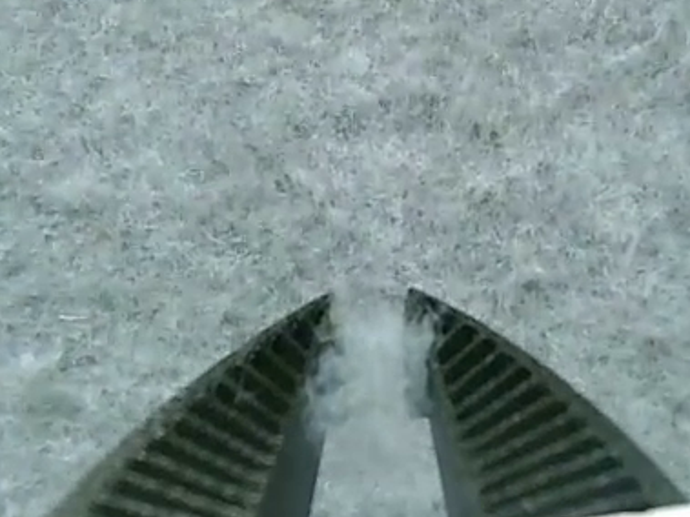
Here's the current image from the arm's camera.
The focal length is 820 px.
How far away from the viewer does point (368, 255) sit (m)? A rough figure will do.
0.17 m from the camera.
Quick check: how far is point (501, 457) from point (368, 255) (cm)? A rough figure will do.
I get 7 cm.
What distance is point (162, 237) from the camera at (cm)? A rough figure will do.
Its depth is about 17 cm.
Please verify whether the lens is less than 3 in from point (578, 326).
no
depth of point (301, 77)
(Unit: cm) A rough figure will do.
I'd say 18 cm.
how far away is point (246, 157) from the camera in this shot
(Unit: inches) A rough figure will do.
Roughly 7 in from the viewpoint.
